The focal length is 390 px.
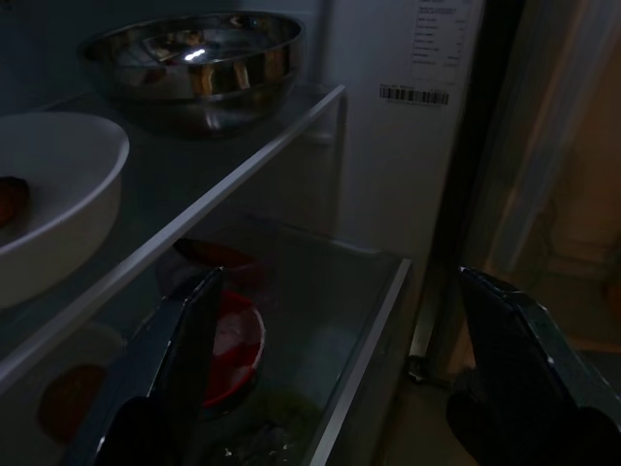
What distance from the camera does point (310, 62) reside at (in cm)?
40.7

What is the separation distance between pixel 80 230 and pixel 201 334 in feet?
0.413

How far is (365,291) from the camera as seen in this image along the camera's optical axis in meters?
0.520

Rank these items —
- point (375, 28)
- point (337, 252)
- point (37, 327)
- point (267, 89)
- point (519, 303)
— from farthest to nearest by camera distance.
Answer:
point (337, 252), point (375, 28), point (267, 89), point (37, 327), point (519, 303)

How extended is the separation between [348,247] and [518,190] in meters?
0.228

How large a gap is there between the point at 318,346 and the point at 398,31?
347 millimetres

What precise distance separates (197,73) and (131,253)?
124 millimetres

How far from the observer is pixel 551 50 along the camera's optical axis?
1.087 ft

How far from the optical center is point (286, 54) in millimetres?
290

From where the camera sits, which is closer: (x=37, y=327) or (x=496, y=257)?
(x=37, y=327)

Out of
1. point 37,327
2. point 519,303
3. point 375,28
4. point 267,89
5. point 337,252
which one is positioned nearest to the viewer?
point 519,303

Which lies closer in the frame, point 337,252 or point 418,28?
point 418,28

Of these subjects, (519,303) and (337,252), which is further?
(337,252)

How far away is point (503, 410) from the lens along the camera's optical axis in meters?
0.081

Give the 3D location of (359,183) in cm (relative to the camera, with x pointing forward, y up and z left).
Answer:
(48.5, 6.2, -6.1)

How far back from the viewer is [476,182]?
0.437m

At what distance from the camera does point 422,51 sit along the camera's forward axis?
0.368m

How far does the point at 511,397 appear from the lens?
0.257 ft

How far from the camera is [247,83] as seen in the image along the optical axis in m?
0.275

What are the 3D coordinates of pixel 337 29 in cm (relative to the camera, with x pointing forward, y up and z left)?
(37.9, 20.0, -2.6)

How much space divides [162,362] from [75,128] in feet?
0.796

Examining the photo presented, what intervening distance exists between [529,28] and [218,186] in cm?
29.7

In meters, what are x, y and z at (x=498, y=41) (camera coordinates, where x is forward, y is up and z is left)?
(0.361, 0.180, -0.176)
